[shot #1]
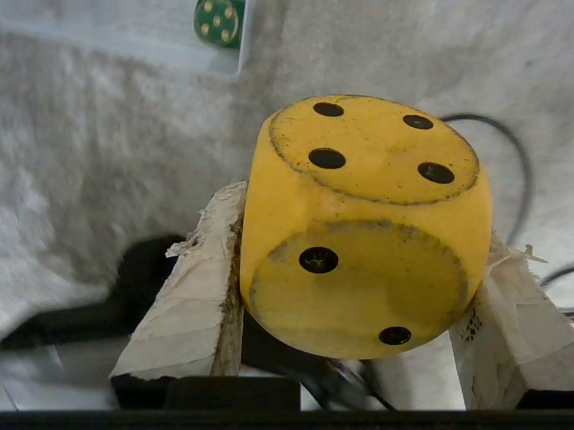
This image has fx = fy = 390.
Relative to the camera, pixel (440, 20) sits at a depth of 41.7 cm.
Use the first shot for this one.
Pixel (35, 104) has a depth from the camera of 54.9 cm.
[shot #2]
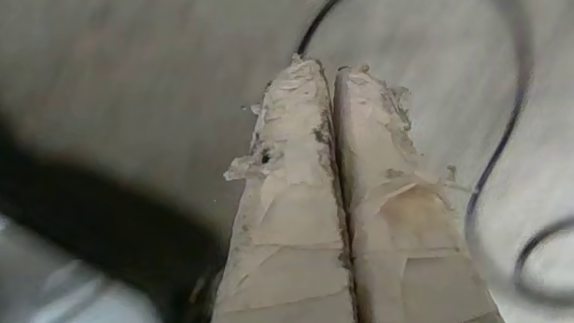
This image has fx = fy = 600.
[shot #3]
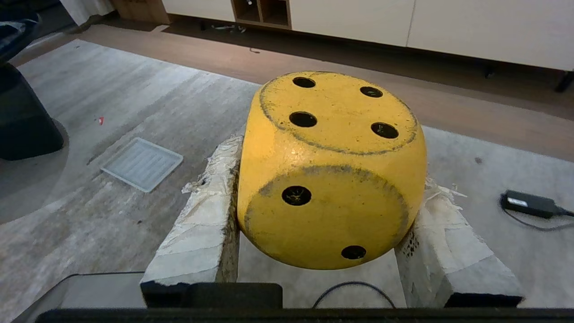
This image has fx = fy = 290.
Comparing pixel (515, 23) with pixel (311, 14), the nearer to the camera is pixel (515, 23).
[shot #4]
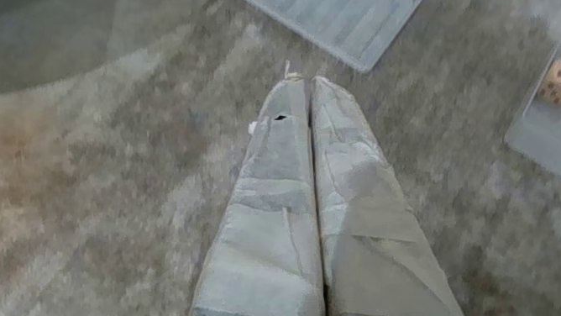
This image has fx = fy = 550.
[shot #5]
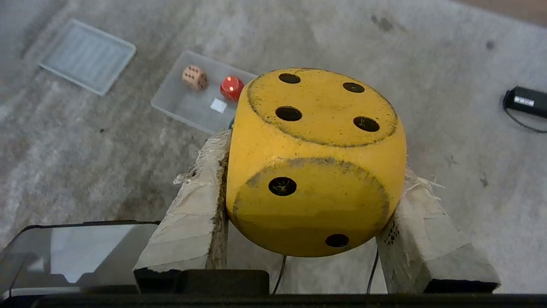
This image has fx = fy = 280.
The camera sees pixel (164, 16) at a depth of 87.6 cm.
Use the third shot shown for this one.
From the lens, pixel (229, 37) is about 181.7 cm away.
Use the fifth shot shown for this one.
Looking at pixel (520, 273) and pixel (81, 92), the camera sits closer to pixel (520, 273).
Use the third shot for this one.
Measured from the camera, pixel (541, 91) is 118.0 cm away.
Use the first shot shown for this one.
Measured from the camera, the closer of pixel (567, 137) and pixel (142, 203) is pixel (567, 137).
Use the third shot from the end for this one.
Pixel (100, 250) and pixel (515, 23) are 160.7 cm apart.
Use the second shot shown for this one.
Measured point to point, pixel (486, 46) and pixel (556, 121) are 10.0 cm apart.
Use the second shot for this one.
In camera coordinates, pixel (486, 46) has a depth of 53.3 cm.
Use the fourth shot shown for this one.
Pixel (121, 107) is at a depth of 75.4 cm.
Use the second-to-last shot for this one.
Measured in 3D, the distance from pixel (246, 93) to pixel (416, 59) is 26.8 cm.
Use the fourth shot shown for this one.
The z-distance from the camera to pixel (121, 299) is 66.5 cm.
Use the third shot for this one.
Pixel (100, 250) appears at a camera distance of 84.9 cm.
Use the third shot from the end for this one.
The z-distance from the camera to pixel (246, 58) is 160.7 cm.
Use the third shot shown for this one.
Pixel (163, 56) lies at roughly 172.6 cm from the camera.
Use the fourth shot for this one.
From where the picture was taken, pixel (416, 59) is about 82.7 cm away.
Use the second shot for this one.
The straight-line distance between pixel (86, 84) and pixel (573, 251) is 50.4 cm.
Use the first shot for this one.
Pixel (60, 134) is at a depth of 56.5 cm.
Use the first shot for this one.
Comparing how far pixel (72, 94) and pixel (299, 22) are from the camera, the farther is pixel (72, 94).
